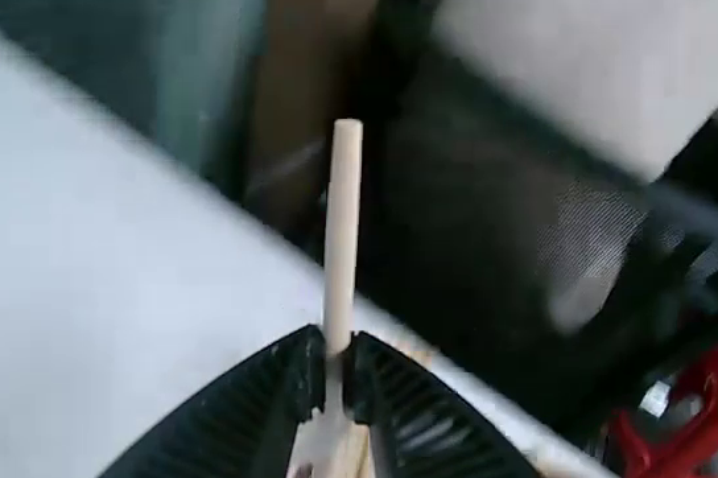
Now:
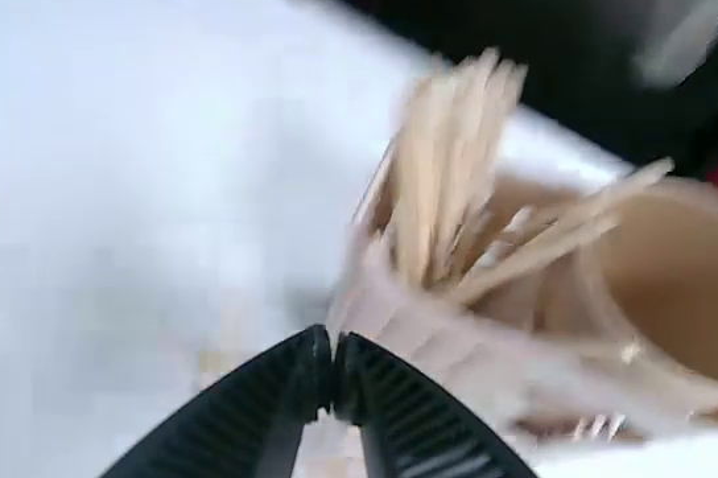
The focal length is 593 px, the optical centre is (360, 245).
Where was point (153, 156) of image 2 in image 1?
[87, 387]
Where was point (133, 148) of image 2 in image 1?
[69, 378]
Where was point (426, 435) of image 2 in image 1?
on the gripper
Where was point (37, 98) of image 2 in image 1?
out of view
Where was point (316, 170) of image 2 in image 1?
hidden
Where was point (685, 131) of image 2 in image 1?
[585, 378]
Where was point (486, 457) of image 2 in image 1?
on the gripper
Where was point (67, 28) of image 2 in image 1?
[26, 260]
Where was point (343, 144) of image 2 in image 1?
hidden
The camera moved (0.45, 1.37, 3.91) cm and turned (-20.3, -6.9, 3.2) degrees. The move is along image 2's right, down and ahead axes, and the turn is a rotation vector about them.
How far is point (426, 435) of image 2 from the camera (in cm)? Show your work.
Match in image 1: it moves with the camera, so can't triangulate
Depth ≈ 9.9 cm
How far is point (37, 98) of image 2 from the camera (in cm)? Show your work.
Match in image 1: out of view, so can't triangulate
Depth ≈ 39.8 cm
